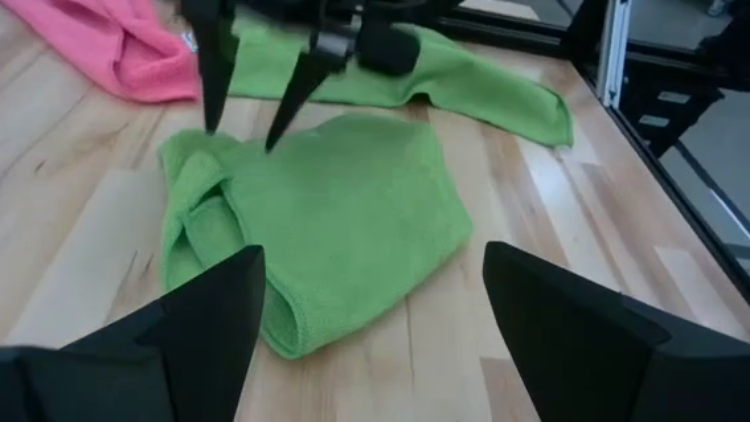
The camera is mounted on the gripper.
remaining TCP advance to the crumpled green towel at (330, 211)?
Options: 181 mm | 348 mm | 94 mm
181 mm

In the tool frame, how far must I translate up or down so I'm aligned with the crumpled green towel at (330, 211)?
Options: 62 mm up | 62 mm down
62 mm down

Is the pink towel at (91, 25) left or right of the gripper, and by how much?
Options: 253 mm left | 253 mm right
253 mm left

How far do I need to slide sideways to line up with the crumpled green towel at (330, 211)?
13 mm left

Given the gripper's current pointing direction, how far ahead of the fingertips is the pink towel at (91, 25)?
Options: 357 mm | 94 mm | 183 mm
357 mm

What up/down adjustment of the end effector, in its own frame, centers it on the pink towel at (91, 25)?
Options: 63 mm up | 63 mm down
63 mm up

